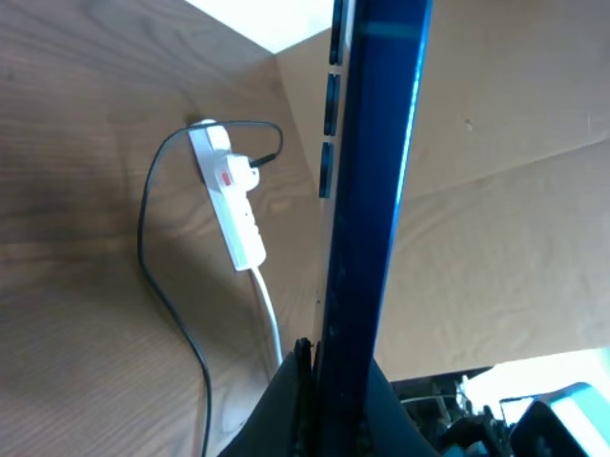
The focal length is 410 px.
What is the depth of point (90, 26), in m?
0.43
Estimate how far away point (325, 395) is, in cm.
6.9
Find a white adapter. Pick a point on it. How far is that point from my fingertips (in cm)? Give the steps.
Where the fingertips would meet: at (330, 375), depth ≈ 9.5 cm
White adapter: at (230, 177), depth ≈ 52.7 cm
Ahead = object depth − fingertip depth = 52.7 − 9.5 = 43.2 cm
Right of the fingertips ≈ -13.1 cm
Down from the fingertips ≈ -10.0 cm
Straight-line distance = √(ahead² + right² + down²) = √(43.2² + (-13.1)² + (-10.0)²) = 46.2 cm
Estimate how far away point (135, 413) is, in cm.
35.6
